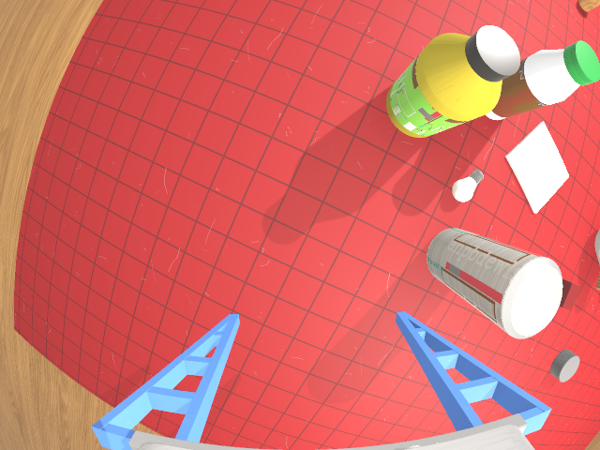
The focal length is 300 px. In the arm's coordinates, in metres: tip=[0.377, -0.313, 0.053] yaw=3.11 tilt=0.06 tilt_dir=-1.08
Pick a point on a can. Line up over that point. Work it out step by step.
Can: pixel (498, 279)
Spot straight below the gripper: (314, 260)
Gap right in the image ~ 0.109 m
Gap up in the image ~ 0.015 m (as if seen from straight overhead; perspective puts the point's pixel below the landing spot)
Image right, in the arm's axes = (cos(yaw), sin(yaw)) = (cos(3.11), sin(3.11)) = (-1.000, 0.032)
Image up, in the arm's axes = (-sin(yaw), cos(yaw)) = (-0.032, -1.000)
Move = gap right * image right + gap up * image up = 0.109 * (-1.000, 0.032) + 0.015 * (-0.032, -1.000) = (-0.109, -0.012) m
New position = tip + move = (0.377, -0.313) + (-0.109, -0.012) = (0.268, -0.325) m
Distance to move = sqrt((-0.109)**2 + (-0.012)**2) = 0.110 m
Lined up before moving (within 0.02 m)? 0.110 >= 0.02, so no
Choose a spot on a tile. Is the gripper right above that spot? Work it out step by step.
Tile: pixel (538, 167)
Spot straight below the gripper: (314, 260)
Gap right in the image ~ 0.243 m
Gap up in the image ~ 0.096 m
Image right, in the arm's axes = (cos(yaw), sin(yaw)) = (cos(3.11), sin(3.11)) = (-1.000, 0.032)
Image up, in the arm's axes = (-sin(yaw), cos(yaw)) = (-0.032, -1.000)
Move = gap right * image right + gap up * image up = 0.243 * (-1.000, 0.032) + 0.096 * (-0.032, -1.000) = (-0.246, -0.088) m
New position = tip + move = (0.377, -0.313) + (-0.246, -0.088) = (0.131, -0.401) m
Distance to move = sqrt((-0.246)**2 + (-0.088)**2) = 0.261 m
Lined up (within 0.02 m)? 0.261 >= 0.02, so no
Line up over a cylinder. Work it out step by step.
Cylinder: pixel (564, 365)
Spot straight below the gripper: (314, 260)
Gap right in the image ~ 0.339 m
Gap up in the image ~ -0.151 m
Image right, in the arm's axes = (cos(yaw), sin(yaw)) = (cos(3.11), sin(3.11)) = (-1.000, 0.032)
Image up, in the arm's axes = (-sin(yaw), cos(yaw)) = (-0.032, -1.000)
Move = gap right * image right + gap up * image up = 0.339 * (-1.000, 0.032) + (-0.151) * (-0.032, -1.000) = (-0.334, 0.162) m
New position = tip + move = (0.377, -0.313) + (-0.334, 0.162) = (0.043, -0.151) m
Distance to move = sqrt((-0.334)**2 + 0.162**2) = 0.371 m
Lined up before moving (within 0.02 m)? 0.371 >= 0.02, so no
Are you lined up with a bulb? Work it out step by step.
Bulb: pixel (467, 186)
Spot straight below the gripper: (314, 260)
Gap right in the image ~ 0.137 m
Gap up in the image ~ 0.070 m
Image right, in the arm's axes = (cos(yaw), sin(yaw)) = (cos(3.11), sin(3.11)) = (-1.000, 0.032)
Image up, in the arm's axes = (-sin(yaw), cos(yaw)) = (-0.032, -1.000)
Move = gap right * image right + gap up * image up = 0.137 * (-1.000, 0.032) + 0.070 * (-0.032, -1.000) = (-0.139, -0.066) m
New position = tip + move = (0.377, -0.313) + (-0.139, -0.066) = (0.238, -0.379) m
Distance to move = sqrt((-0.139)**2 + (-0.066)**2) = 0.154 m
Lined up (within 0.02 m)? 0.154 >= 0.02, so no
